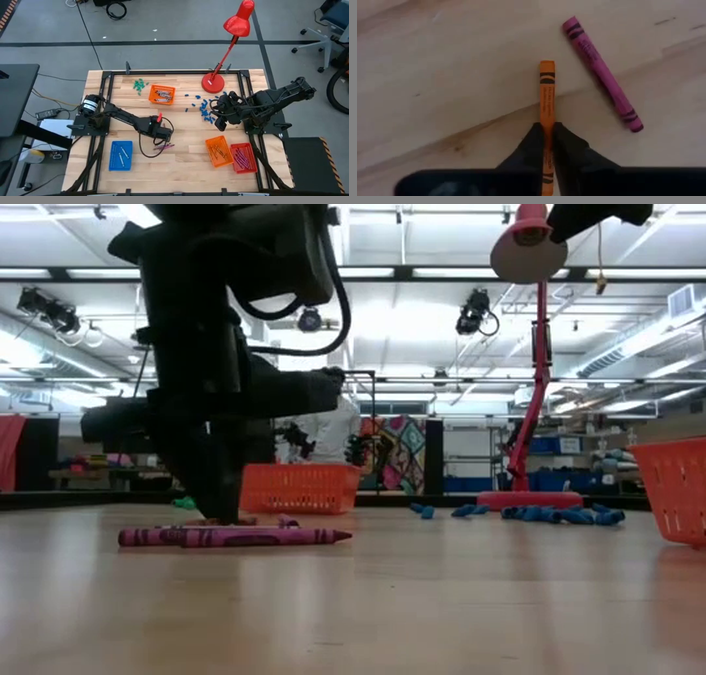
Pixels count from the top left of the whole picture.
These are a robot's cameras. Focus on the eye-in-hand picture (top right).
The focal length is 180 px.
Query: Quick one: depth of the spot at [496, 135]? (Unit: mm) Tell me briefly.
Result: The z-distance from the camera to the spot at [496, 135] is 103 millimetres.
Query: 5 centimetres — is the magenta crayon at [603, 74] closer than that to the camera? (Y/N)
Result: N.
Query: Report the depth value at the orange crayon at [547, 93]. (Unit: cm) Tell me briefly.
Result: Relative to the camera, the orange crayon at [547, 93] sits at a depth of 9.5 centimetres.
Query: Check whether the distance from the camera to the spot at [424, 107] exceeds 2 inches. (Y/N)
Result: Y.
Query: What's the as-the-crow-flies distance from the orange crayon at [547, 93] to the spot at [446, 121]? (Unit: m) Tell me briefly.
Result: Straight-line distance, the orange crayon at [547, 93] to the spot at [446, 121]: 0.059 metres.
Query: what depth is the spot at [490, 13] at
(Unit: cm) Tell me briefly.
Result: The depth of the spot at [490, 13] is 9.1 centimetres.
